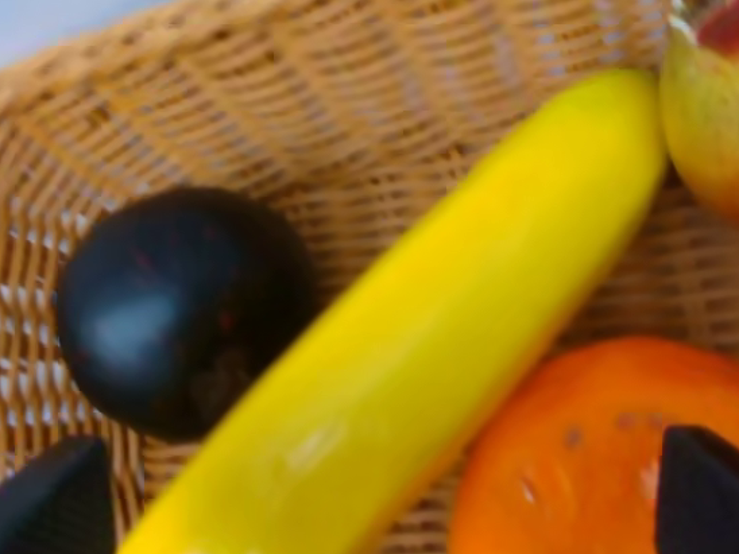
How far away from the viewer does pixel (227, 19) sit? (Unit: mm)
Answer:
It's 212mm away.
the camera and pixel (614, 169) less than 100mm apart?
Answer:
no
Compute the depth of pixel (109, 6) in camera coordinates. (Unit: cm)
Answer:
Depth: 24.7cm.
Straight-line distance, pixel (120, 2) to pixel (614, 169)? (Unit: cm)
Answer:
~15.8cm
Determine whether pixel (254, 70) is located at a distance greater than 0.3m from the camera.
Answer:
no
